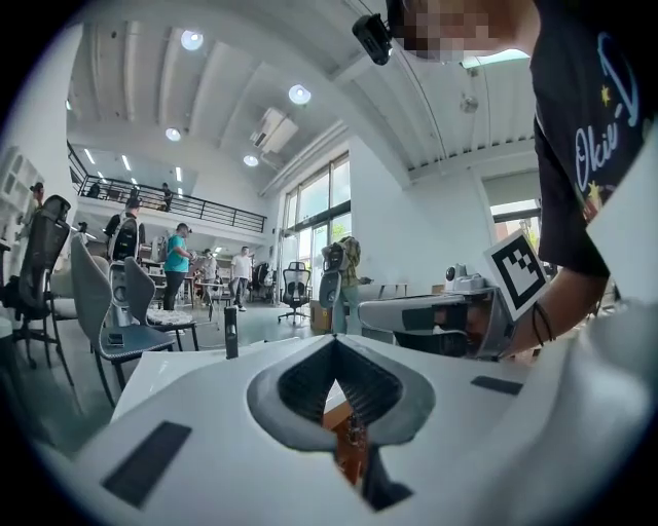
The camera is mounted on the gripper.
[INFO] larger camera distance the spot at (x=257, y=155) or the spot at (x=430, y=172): the spot at (x=257, y=155)
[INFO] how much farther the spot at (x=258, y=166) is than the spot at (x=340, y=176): 1.41m
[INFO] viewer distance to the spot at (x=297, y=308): 3.44m
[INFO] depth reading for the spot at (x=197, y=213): 4.42m
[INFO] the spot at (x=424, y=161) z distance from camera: 2.00m
